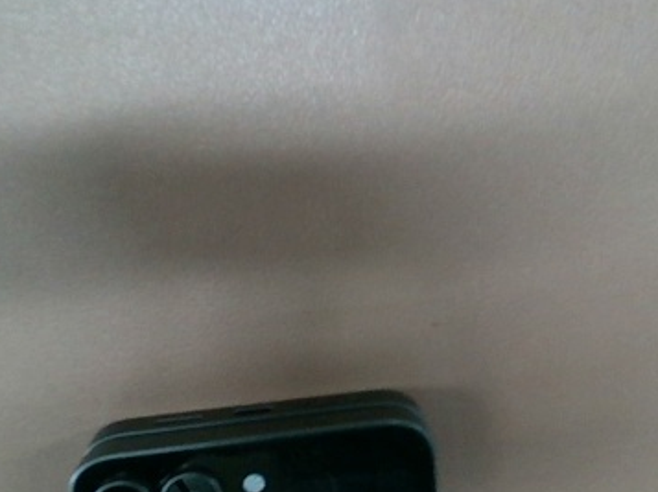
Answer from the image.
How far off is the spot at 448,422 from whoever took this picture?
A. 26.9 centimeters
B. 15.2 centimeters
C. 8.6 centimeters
B. 15.2 centimeters

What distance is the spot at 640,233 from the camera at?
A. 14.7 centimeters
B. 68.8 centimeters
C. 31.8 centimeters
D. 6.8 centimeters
A. 14.7 centimeters

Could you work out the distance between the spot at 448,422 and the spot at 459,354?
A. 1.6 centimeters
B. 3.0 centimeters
A. 1.6 centimeters

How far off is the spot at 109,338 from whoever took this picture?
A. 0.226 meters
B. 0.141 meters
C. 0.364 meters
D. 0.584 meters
B. 0.141 meters

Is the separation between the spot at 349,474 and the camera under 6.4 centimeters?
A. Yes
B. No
B. No

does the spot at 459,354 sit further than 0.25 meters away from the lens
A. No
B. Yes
A. No

